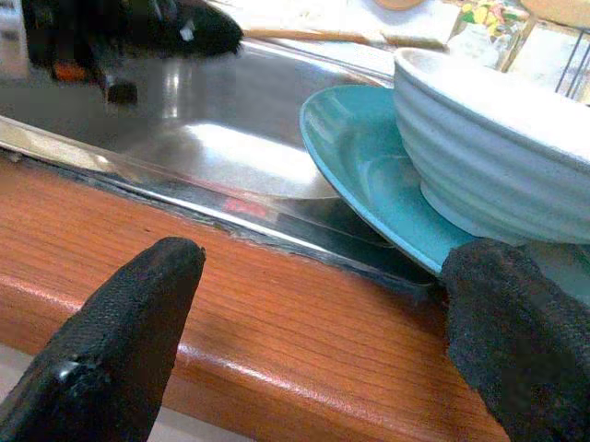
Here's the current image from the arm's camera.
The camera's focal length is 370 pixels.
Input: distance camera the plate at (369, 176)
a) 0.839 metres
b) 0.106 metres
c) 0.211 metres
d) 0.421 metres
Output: c
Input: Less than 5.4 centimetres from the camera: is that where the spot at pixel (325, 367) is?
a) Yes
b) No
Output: b
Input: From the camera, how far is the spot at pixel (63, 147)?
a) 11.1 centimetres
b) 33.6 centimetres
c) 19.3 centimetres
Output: c
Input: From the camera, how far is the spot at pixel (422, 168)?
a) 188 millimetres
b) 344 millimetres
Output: a
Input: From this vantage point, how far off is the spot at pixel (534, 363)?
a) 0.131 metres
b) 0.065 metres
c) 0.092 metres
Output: b
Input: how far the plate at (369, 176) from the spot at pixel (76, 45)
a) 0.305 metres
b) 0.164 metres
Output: b
